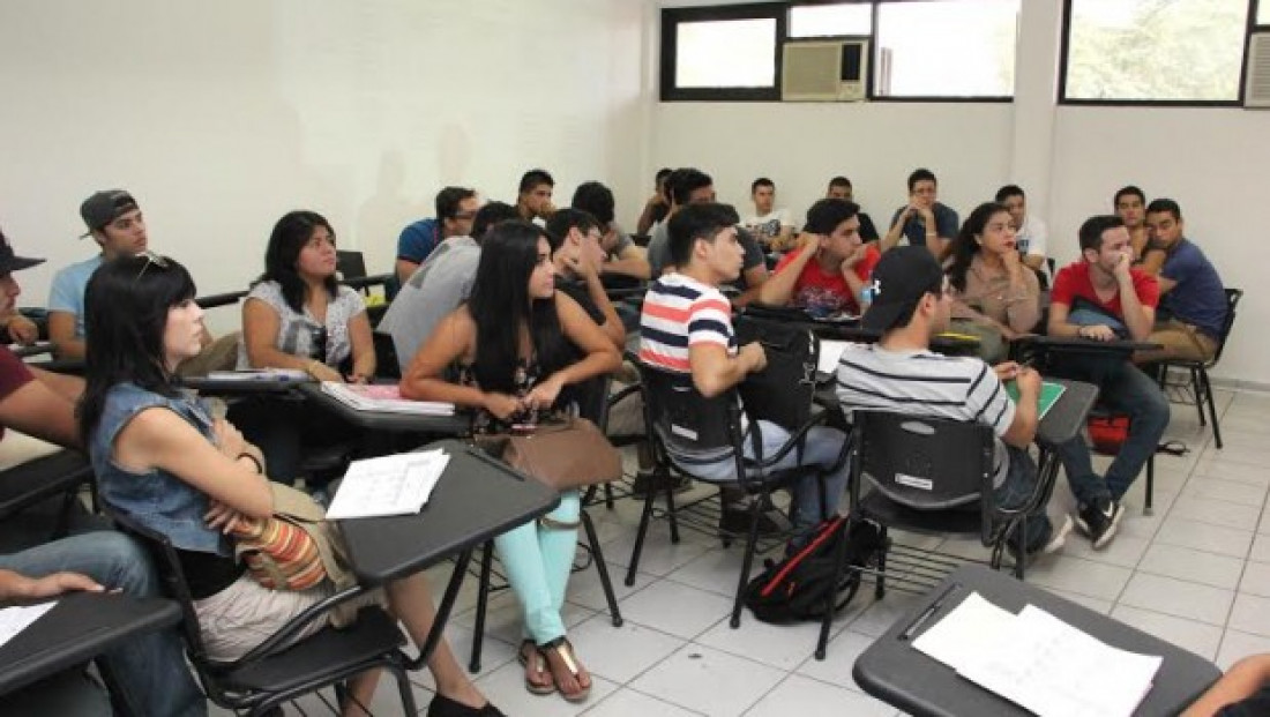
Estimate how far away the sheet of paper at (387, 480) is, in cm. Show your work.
Edges: (325, 518), (449, 454)
Physical size parallel to the image plane ≈ 26.7 cm
Apparent size = √((449 − 325)² + (518 − 454)²) = 140 px
Focal length ≈ 1050 px
Distance = focal length × physical size ÷ apparent size = 1050 × 26.7 ÷ 140 = 200.2 cm
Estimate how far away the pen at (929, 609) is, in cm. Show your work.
Edges: (954, 583), (904, 640)
Physical size parallel to the image plane ≈ 11.2 cm
Apparent size = √((954 − 904)² + (640 − 583)²) = 76 px
Distance = focal length × physical size ÷ apparent size = 1050 × 11.2 ÷ 76 = 154.7 cm
